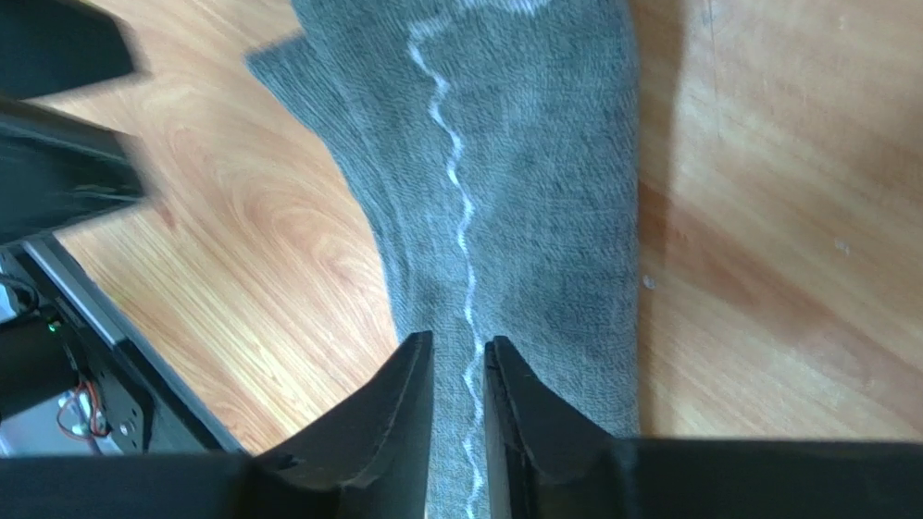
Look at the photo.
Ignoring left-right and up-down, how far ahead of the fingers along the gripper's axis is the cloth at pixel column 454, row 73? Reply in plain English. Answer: To be level with the cloth, the gripper must still advance 65mm.
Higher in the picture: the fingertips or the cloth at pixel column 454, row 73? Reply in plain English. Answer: In the picture, the cloth at pixel column 454, row 73 appears higher than the fingertips.
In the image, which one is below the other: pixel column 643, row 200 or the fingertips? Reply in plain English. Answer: In the image, the fingertips are below pixel column 643, row 200.
